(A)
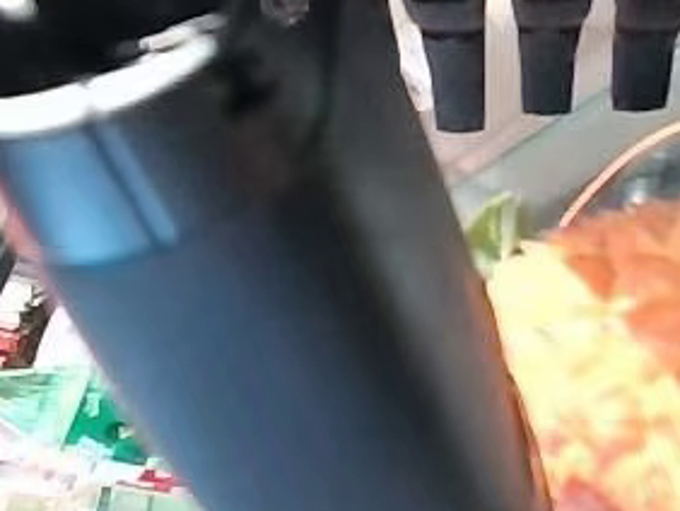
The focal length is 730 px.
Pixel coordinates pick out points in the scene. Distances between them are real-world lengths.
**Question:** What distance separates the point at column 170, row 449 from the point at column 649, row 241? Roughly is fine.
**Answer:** 0.11 metres

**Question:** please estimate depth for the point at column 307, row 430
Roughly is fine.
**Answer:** 0.07 metres

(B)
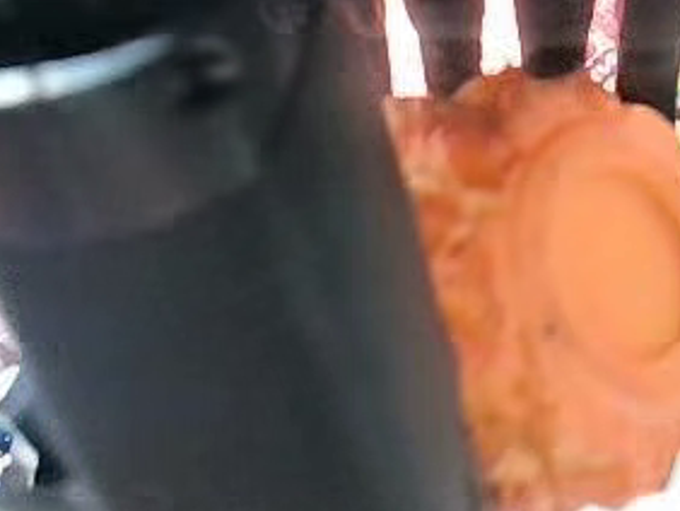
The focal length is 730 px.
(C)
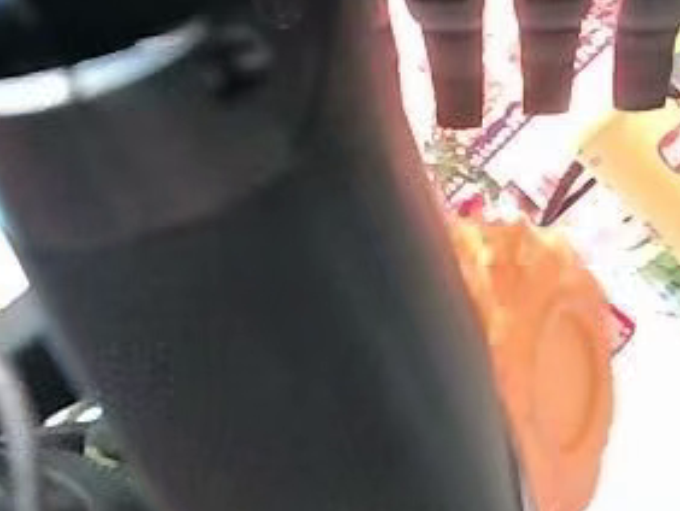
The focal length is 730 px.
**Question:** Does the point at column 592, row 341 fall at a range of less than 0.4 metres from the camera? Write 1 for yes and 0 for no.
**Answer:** 1

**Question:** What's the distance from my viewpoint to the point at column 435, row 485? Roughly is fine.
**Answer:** 0.08 metres

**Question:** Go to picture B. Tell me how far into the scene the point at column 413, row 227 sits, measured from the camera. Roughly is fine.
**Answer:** 0.07 metres

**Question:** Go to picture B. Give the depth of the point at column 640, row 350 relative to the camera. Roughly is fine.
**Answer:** 0.10 metres

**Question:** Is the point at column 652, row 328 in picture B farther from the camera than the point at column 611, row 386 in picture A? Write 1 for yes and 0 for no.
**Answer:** 0

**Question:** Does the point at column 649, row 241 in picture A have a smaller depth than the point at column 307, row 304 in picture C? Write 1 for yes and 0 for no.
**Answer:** 0

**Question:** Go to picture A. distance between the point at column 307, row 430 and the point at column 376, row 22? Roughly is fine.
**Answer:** 0.04 metres

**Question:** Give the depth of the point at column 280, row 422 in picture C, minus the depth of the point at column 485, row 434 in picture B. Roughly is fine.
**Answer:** -0.03 metres

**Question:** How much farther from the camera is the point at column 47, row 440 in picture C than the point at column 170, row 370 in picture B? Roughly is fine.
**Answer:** 0.29 metres

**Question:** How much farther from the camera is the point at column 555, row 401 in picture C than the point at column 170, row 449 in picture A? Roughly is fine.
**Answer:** 0.13 metres

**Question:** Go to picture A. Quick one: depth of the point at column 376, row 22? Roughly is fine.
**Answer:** 0.06 metres

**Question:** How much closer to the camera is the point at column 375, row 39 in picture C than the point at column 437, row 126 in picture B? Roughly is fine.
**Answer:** 0.05 metres

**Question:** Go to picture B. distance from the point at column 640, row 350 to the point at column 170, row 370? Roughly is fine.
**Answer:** 0.07 metres

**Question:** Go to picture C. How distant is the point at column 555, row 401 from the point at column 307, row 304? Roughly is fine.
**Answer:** 0.17 metres

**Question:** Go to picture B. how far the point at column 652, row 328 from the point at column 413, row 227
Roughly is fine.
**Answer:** 0.05 metres

